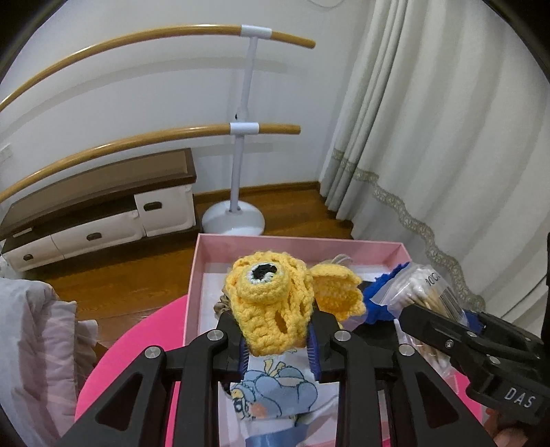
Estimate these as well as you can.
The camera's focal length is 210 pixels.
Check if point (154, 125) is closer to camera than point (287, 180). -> yes
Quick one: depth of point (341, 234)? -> 1.452 m
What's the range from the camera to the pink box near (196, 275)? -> 0.252 m
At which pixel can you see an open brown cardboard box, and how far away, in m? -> This photo doesn't show any open brown cardboard box.
